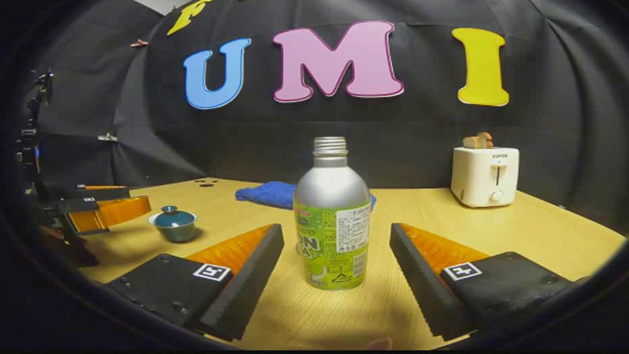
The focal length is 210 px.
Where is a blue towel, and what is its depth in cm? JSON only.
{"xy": [273, 192], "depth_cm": 48.3}
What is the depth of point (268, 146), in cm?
56.8
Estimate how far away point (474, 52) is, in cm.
40.5
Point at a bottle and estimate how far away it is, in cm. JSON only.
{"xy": [331, 194], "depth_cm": 15.1}
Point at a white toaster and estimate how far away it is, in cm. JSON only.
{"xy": [484, 165], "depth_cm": 33.7}
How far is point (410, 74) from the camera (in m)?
0.45
